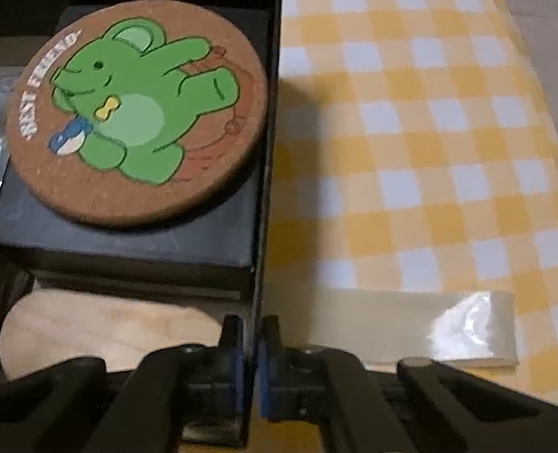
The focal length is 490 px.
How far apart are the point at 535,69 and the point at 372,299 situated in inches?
7.17

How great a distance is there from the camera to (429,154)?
232 millimetres

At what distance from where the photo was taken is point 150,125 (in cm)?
16.1

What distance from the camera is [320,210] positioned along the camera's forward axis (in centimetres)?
21.8

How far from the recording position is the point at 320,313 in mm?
200

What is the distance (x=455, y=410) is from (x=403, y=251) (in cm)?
14.8

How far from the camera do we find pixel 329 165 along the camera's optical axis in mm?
225

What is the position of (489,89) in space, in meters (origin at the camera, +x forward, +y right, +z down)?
(0.248, 0.117, -0.075)

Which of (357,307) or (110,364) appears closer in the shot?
(110,364)

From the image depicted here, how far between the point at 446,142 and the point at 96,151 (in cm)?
16.6

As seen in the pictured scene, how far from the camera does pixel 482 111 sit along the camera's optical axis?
0.243 m

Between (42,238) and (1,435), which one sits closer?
(1,435)

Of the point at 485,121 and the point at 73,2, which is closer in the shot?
the point at 73,2

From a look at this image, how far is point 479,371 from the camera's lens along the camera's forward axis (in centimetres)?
19.7

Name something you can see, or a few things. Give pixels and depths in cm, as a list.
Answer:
- green bear (138,112): 16.2 cm
- smaller black box (124,238): 15.6 cm

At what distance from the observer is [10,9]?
7.66 inches

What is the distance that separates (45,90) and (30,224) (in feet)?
0.168

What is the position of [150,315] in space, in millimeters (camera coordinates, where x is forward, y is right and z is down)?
(174, -46, 33)
